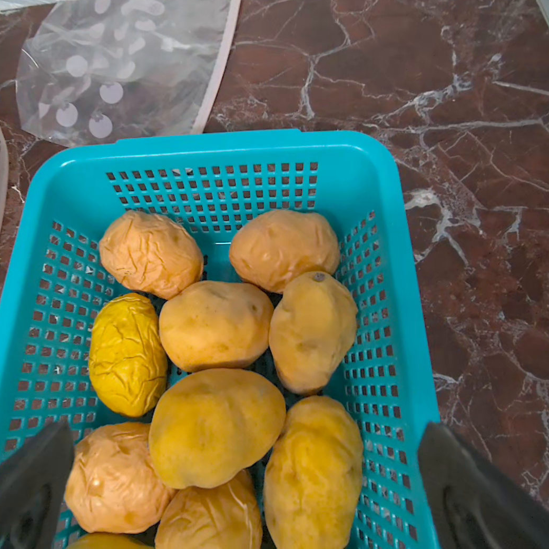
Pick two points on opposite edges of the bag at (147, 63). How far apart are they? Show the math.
Actual size ≈ 24.4 cm
Edge pixels: (16, 78), (228, 55)
Size in the image = √((228 − 16)² + (78 − 55)²) = 213 px
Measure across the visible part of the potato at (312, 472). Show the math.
Actual size ≈ 6.0 cm
Edge pixels: (266, 471), (361, 474)
Size in the image = √((361 − 266)² + (474 − 471)²) = 95 px
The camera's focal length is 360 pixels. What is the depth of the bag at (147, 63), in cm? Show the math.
Distance from the camera = focal length × actual size / size in the image = 360 × 24.4 / 213 = 41.2 cm
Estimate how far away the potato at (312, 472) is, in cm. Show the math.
Distance from the camera = focal length × actual size / size in the image = 360 × 6.0 / 95 = 22.7 cm
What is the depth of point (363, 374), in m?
0.255
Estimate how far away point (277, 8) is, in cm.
44.9
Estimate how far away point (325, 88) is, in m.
0.398
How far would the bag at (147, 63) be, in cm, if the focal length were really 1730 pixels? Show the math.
Distance from the camera = focal length × actual size / size in the image = 1730 × 24.4 / 213 = 198.2 cm
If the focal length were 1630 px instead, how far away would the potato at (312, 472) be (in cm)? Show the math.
Distance from the camera = focal length × actual size / size in the image = 1630 × 6.0 / 95 = 102.9 cm
